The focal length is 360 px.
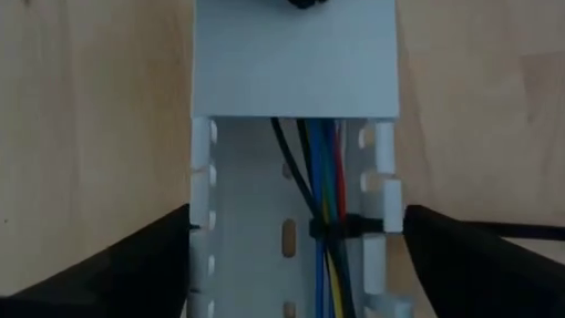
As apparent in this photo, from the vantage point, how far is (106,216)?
0.134 meters

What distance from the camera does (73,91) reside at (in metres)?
0.138

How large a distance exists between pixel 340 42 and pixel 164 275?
74mm

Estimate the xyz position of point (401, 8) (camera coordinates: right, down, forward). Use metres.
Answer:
(0.048, -0.061, 0.146)

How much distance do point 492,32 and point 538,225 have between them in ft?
0.258

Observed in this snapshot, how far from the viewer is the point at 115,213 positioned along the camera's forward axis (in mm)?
135

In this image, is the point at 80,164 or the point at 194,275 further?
the point at 80,164

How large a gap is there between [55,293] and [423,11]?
15.4cm

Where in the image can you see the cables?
(325, 207)

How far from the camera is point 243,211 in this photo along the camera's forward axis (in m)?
0.127

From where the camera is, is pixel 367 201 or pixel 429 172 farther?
pixel 429 172

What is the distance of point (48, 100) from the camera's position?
0.137m

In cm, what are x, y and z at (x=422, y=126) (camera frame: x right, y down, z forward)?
(5.4, -1.3, 14.1)

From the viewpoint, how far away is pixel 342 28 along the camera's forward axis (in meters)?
0.098

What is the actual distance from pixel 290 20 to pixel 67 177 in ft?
0.336

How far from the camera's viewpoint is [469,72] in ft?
0.475

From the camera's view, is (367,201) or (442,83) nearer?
(367,201)

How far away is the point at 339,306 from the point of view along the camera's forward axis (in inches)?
4.36

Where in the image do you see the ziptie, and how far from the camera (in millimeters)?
[342, 225], 110 millimeters
